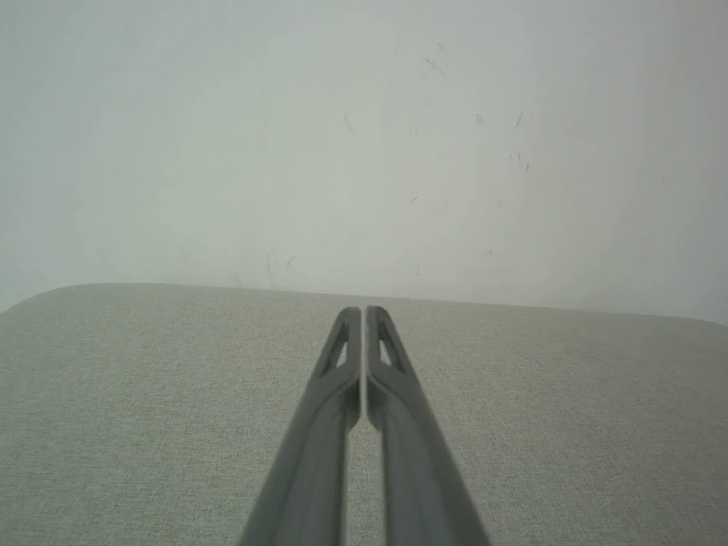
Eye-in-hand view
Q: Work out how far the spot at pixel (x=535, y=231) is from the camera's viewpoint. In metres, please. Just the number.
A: 0.640
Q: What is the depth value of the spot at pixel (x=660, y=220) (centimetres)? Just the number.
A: 64.5
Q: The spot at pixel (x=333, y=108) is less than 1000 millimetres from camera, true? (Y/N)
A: Y.
